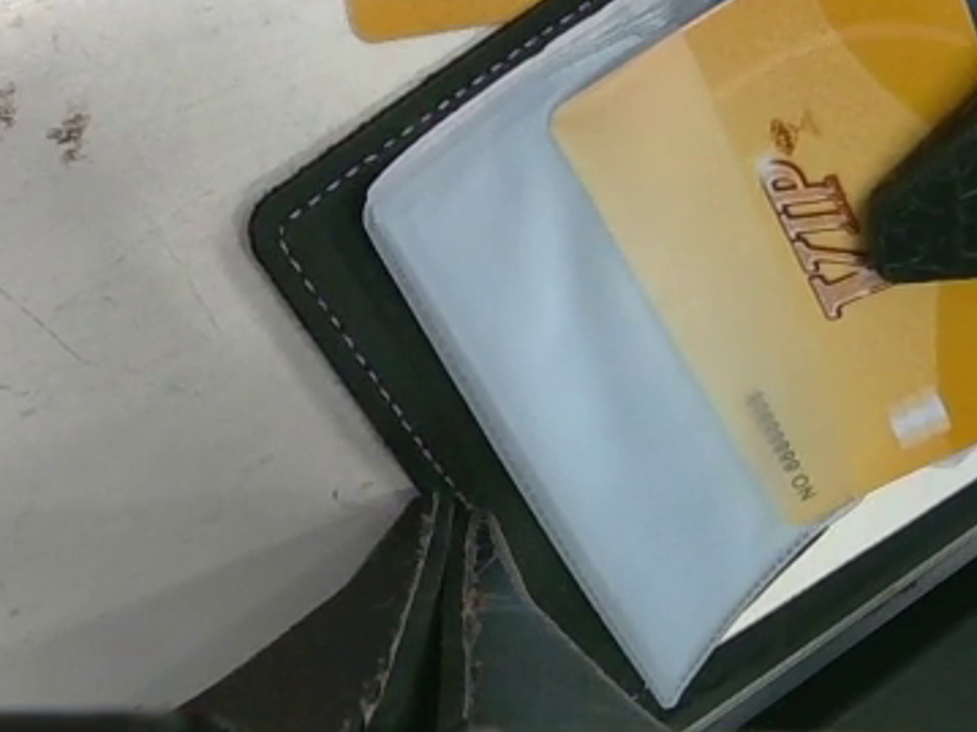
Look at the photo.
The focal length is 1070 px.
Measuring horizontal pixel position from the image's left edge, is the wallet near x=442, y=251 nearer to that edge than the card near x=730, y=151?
Yes.
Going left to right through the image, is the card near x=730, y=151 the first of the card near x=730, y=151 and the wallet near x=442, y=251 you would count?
No.
